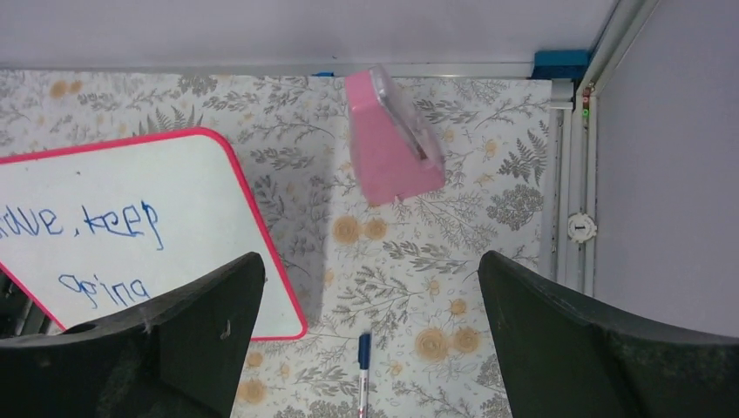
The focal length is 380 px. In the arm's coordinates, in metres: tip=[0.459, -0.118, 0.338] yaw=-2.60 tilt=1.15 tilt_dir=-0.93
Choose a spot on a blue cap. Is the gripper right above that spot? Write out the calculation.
Blue cap: at (365, 339)
Going straight down, the gripper lands at: (433, 296)
Offset right in the image ≈ -0.086 m
Offset up in the image ≈ -0.051 m
Image right, in the arm's axes = (cos(yaw), sin(yaw)) = (cos(-2.60), sin(-2.60)) = (-0.857, -0.516)
Image up, in the arm's axes = (-sin(yaw), cos(yaw)) = (0.516, -0.857)
Move = offset right · image right + offset up · image up = -0.086 · (-0.857, -0.516) + (-0.051) · (0.516, -0.857) = (0.047, 0.088) m
Goal = tip + move = (0.459, -0.118) + (0.047, 0.088) = (0.506, -0.030) m
Distance to move = √(0.047² + 0.088²) = 0.100 m
Lined up (within 0.02 m)? 0.100 ≥ 0.02, so no
